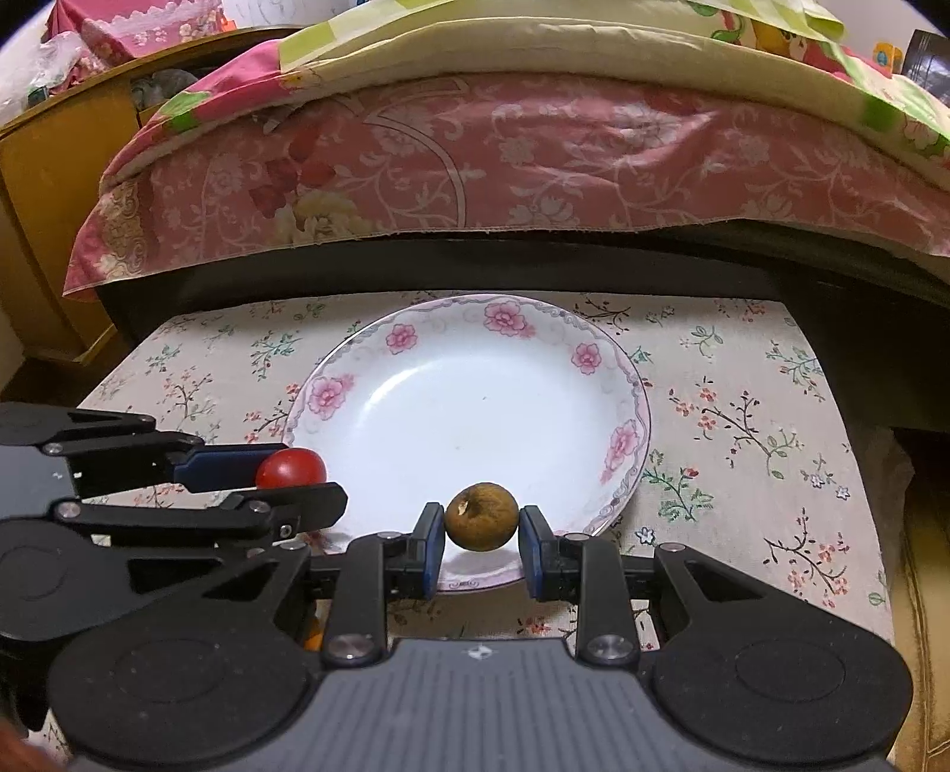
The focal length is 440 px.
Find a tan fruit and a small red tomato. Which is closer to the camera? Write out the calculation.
Tan fruit: pixel (483, 513), depth: about 13.1 cm
Small red tomato: pixel (291, 467), depth: about 16.0 cm
Comparison: 13.1 < 16.0
Closer: tan fruit
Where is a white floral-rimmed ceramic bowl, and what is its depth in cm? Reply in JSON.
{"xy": [450, 395], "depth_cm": 24.7}
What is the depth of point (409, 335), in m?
0.261
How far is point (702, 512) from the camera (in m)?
0.187
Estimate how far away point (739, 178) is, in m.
0.217
